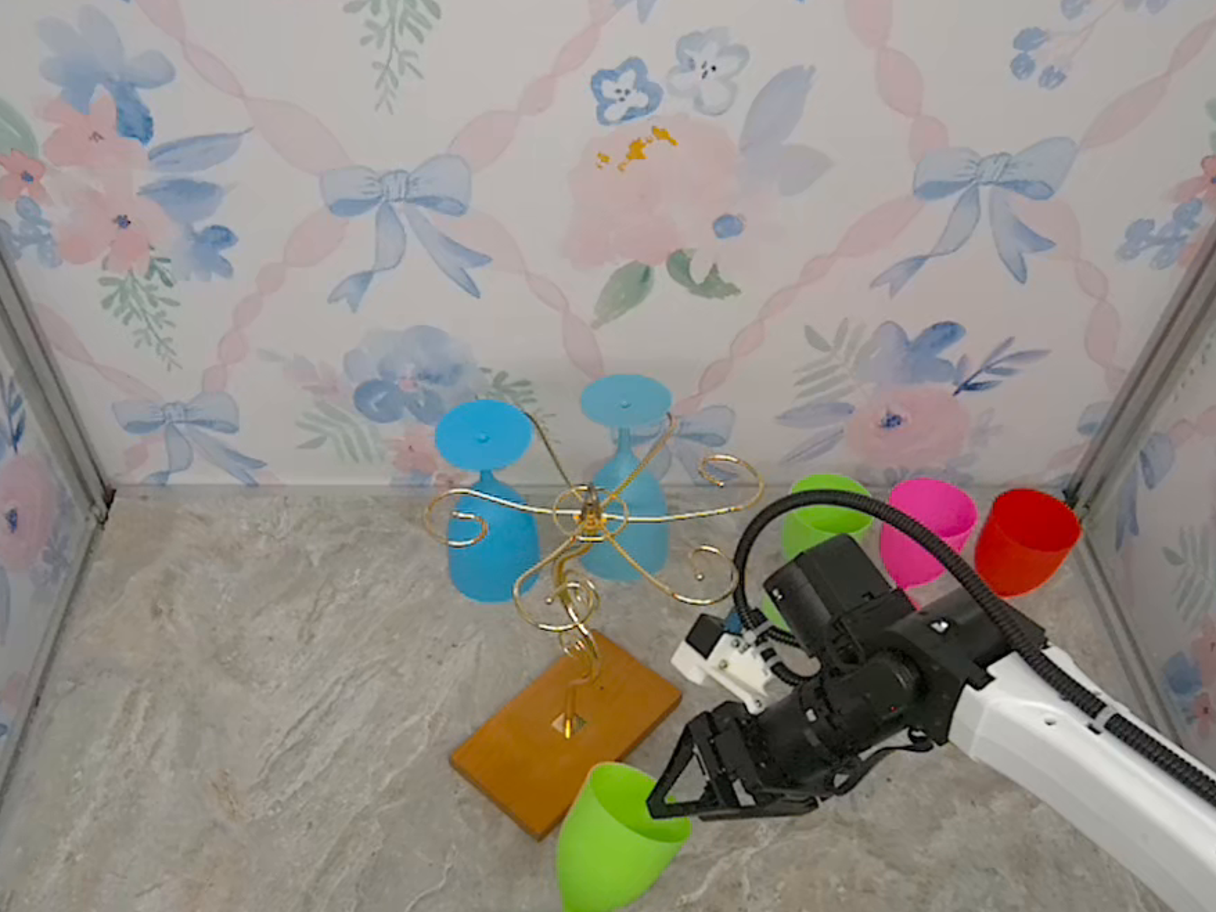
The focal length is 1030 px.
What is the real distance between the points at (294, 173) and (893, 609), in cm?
68.5
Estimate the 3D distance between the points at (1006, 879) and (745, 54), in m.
0.765
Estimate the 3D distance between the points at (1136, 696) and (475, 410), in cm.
77.3
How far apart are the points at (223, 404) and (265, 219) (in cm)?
24.3
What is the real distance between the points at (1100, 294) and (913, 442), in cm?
24.3
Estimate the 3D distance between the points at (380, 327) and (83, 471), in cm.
40.9
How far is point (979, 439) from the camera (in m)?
1.221
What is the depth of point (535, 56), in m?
0.891
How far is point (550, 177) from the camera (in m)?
0.969
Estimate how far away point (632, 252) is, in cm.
103.8
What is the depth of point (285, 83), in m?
0.907
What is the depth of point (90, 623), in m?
1.119
